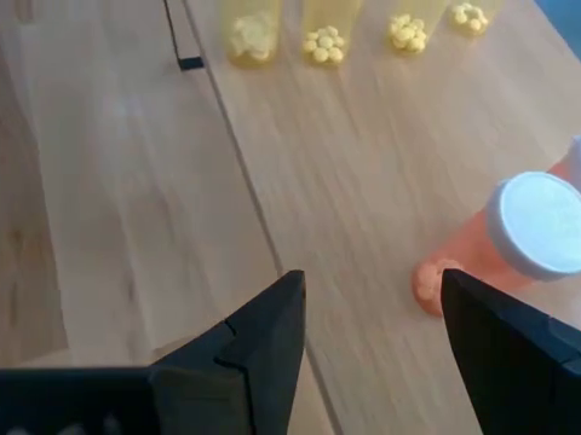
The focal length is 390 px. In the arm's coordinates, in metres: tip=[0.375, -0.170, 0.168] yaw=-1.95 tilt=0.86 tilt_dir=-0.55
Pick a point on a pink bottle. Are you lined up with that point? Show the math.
Pink bottle: pixel (527, 242)
Spot straight below the gripper: (357, 309)
Error right in the image ~ 0.027 m
Error up in the image ~ 0.002 m
Image right, in the arm's axes = (cos(yaw), sin(yaw)) = (cos(-1.95), sin(-1.95)) = (-0.370, -0.929)
Image up, in the arm's axes = (-sin(yaw), cos(yaw)) = (0.929, -0.370)
Move = error right * image right + error up * image up = 0.027 * (-0.370, -0.929) + 0.002 * (0.929, -0.370) = (-0.008, -0.026) m
New position = tip + move = (0.375, -0.170) + (-0.008, -0.026) = (0.367, -0.196) m
Distance to move = sqrt((-0.008)**2 + (-0.026)**2) = 0.027 m
Lined up (within 0.02 m)? 0.027 >= 0.02, so no
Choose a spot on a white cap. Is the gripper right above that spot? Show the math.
White cap: pixel (544, 224)
Spot straight below the gripper: (357, 309)
Error right in the image ~ 0.033 m
Error up in the image ~ 0.008 m
Image right, in the arm's axes = (cos(yaw), sin(yaw)) = (cos(-1.95), sin(-1.95)) = (-0.370, -0.929)
Image up, in the arm's axes = (-sin(yaw), cos(yaw)) = (0.929, -0.370)
Move = error right * image right + error up * image up = 0.033 * (-0.370, -0.929) + 0.008 * (0.929, -0.370) = (-0.005, -0.034) m
New position = tip + move = (0.375, -0.170) + (-0.005, -0.034) = (0.370, -0.204) m
Distance to move = sqrt((-0.005)**2 + (-0.034)**2) = 0.034 m
Lined up (within 0.02 m)? 0.034 >= 0.02, so no
